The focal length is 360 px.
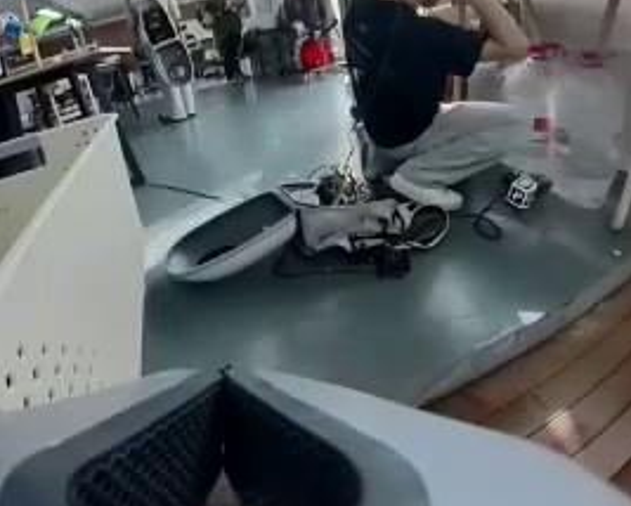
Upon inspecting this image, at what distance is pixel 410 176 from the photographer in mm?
1241

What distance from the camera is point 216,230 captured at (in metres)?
1.143

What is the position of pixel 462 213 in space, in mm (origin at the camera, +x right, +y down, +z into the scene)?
(499, -121, 1214)

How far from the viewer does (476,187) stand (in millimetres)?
1344

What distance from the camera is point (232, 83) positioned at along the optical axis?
4534 mm

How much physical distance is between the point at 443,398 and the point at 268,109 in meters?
2.698

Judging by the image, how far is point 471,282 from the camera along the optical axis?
37.89 inches

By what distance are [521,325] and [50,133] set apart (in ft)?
3.214

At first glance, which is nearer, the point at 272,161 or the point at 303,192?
the point at 303,192

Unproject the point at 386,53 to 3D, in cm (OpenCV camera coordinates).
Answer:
(23.4, -58.1, 97.6)

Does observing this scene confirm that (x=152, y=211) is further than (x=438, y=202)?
Yes

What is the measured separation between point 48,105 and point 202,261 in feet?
4.169

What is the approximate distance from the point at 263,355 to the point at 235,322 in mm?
129

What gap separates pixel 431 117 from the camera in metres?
1.127

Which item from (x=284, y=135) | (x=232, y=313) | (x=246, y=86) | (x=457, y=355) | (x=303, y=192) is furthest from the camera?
(x=246, y=86)

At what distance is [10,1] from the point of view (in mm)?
3262

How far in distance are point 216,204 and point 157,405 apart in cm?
146.2

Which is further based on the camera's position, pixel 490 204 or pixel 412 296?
pixel 490 204

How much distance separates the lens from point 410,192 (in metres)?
1.224

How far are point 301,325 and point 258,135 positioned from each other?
1.714 m

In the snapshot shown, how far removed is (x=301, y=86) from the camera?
3677mm

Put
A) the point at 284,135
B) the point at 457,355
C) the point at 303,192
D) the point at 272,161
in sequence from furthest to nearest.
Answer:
the point at 284,135
the point at 272,161
the point at 303,192
the point at 457,355

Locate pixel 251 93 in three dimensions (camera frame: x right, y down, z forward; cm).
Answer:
(-66.7, -177.9, 368.1)
